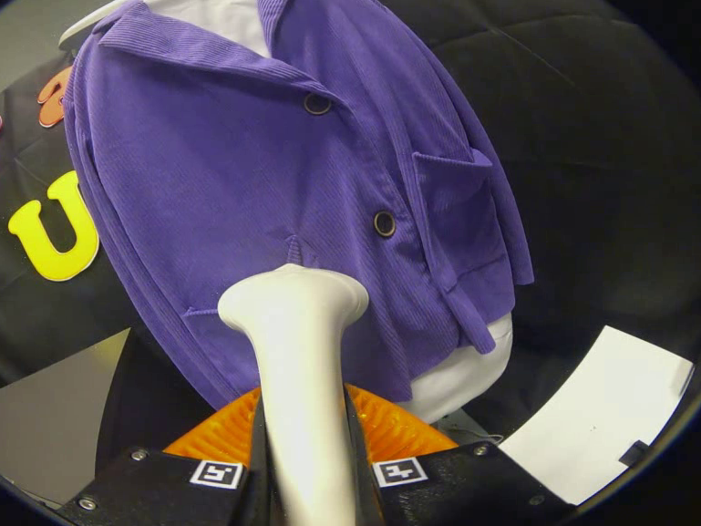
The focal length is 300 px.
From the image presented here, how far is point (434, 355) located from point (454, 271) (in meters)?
0.105

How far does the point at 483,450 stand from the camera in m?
0.069

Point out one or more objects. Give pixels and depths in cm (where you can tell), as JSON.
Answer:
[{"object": "white steamer", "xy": [298, 359], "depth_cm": 12.3}, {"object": "purple jacket", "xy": [262, 177], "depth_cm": 22.4}, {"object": "white shirt", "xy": [225, 8]}, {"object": "white sheet", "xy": [603, 409]}, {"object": "patch pocket", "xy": [458, 195], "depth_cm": 25.7}, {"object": "black cloth wall", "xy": [581, 104]}]

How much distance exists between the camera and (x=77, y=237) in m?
0.589

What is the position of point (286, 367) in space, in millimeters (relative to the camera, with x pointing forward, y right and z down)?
(120, -26, 52)

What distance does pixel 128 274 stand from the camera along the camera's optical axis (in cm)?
22.5

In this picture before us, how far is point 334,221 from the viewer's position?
9.76 inches

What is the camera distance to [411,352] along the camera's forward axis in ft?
0.945

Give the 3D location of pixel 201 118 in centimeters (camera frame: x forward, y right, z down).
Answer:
(19.0, -11.4, -13.3)

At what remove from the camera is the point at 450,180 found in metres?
0.247

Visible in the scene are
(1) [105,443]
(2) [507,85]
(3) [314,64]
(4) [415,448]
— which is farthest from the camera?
(2) [507,85]

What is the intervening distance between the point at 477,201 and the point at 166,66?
1.034ft

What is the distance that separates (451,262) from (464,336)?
9.5 cm

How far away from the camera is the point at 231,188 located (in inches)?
8.61

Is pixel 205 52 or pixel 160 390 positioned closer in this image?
pixel 205 52

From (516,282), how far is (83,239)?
101.1cm

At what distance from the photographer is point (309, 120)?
0.699ft

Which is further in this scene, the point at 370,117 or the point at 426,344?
the point at 426,344
